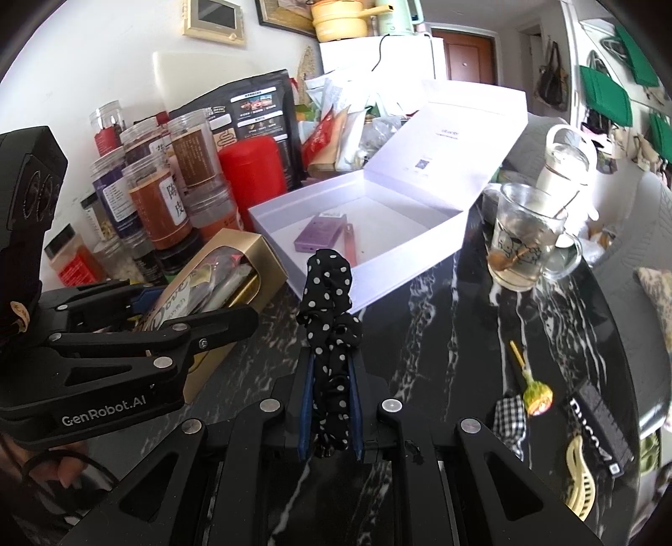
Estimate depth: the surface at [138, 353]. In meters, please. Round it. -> 0.08 m.
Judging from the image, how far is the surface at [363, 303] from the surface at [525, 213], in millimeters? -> 197 mm.
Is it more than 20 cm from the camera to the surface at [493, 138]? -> Yes.
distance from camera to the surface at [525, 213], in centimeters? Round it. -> 19 cm.
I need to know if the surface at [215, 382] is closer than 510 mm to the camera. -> Yes.
